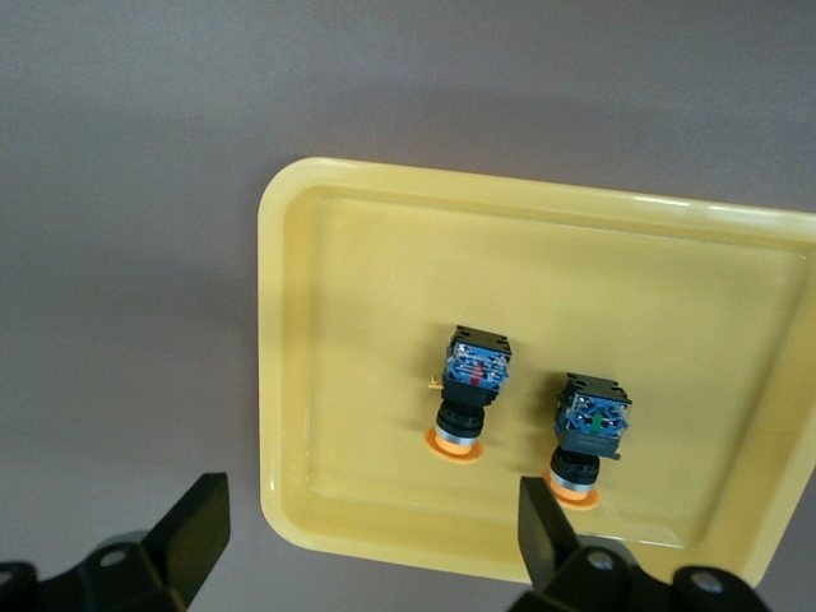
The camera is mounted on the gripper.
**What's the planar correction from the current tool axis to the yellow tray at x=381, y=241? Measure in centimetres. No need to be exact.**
left by 1 centimetre; up by 8 centimetres

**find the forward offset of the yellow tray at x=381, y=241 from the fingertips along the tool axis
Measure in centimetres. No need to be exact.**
14 centimetres

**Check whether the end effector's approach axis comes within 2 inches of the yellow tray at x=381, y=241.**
no

